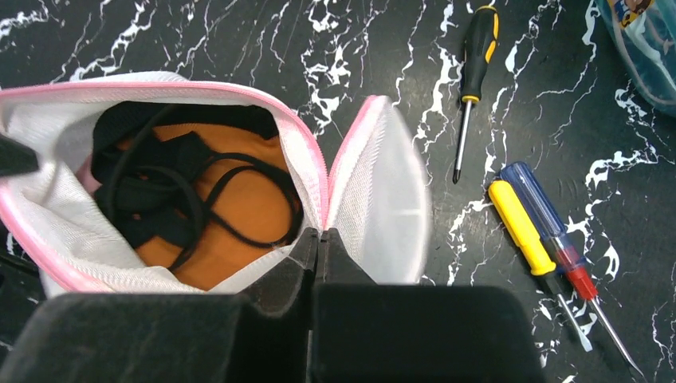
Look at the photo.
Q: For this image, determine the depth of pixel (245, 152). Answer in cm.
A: 22.8
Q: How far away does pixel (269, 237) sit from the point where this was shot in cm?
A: 22.7
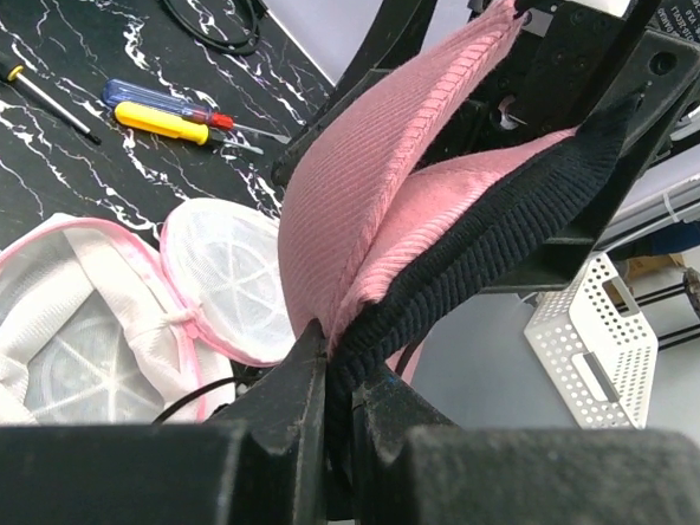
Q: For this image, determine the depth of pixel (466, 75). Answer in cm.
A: 12.9
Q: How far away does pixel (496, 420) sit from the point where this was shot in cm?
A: 63.5
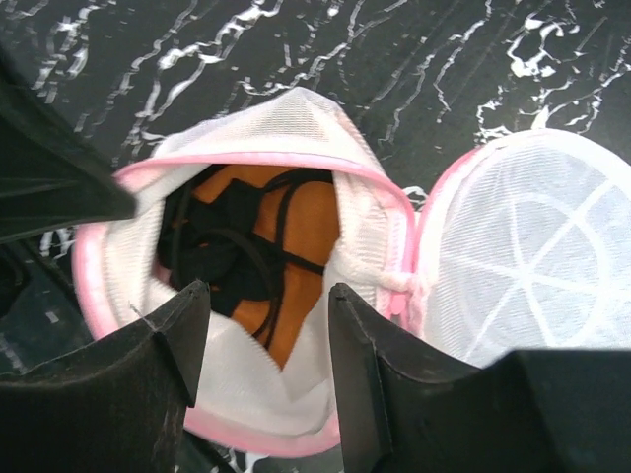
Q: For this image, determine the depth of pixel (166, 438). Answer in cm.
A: 9.2
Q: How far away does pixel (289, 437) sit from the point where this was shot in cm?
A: 19.3
